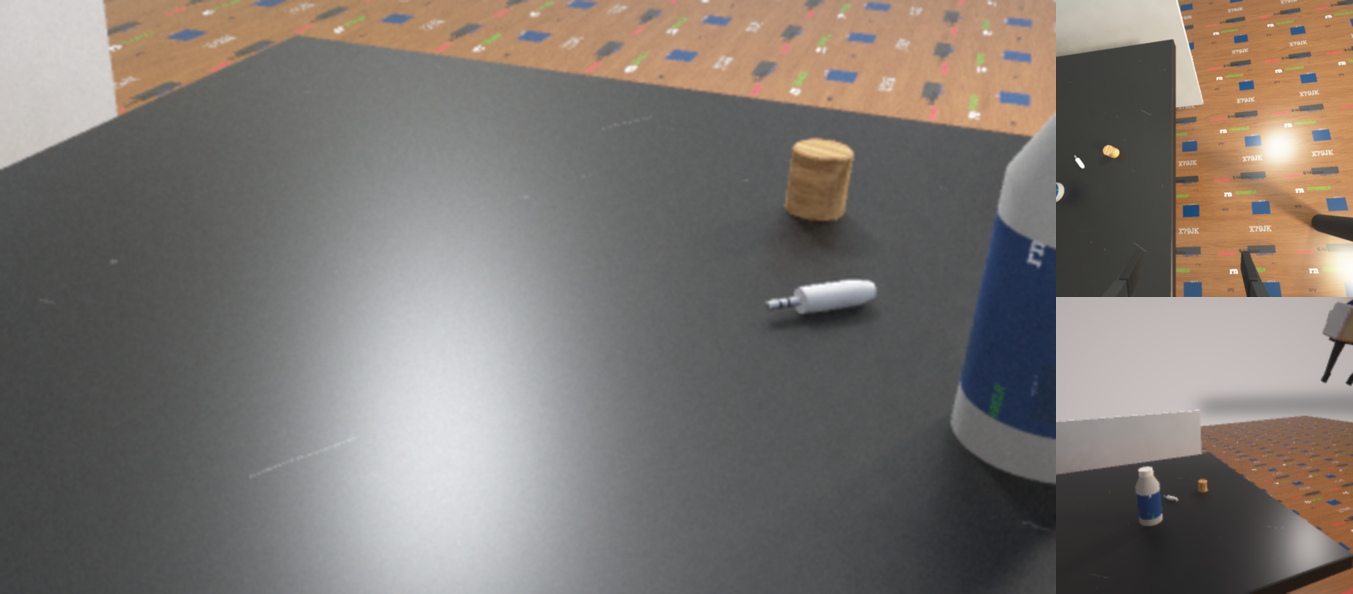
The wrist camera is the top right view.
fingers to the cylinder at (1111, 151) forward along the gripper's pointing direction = 32.6 centimeters
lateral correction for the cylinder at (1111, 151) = left by 23.0 centimeters
